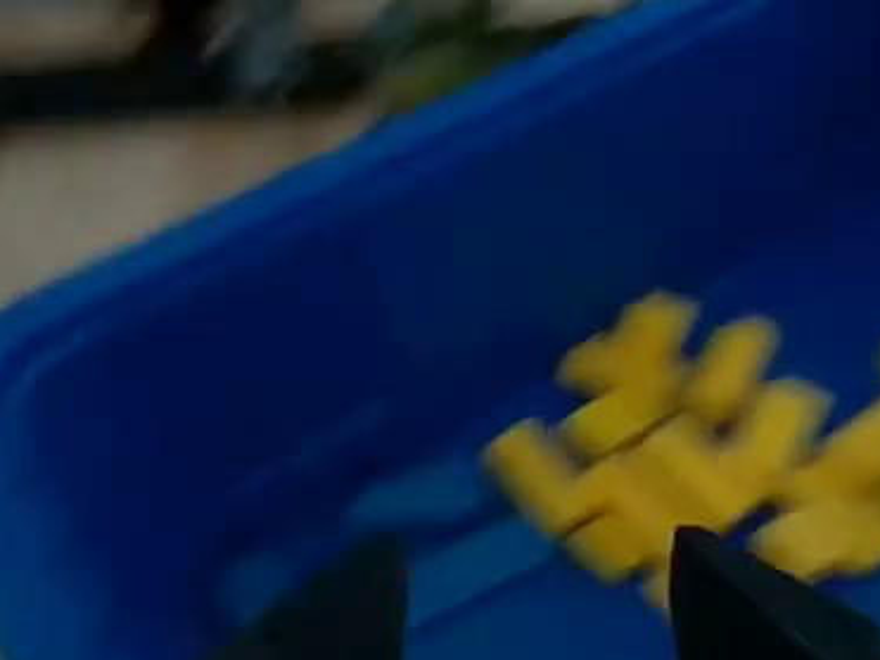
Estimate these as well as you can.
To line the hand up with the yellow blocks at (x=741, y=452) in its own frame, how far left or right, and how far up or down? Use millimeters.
Right by 138 mm; down by 99 mm.
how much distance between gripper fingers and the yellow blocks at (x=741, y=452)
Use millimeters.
329 mm.
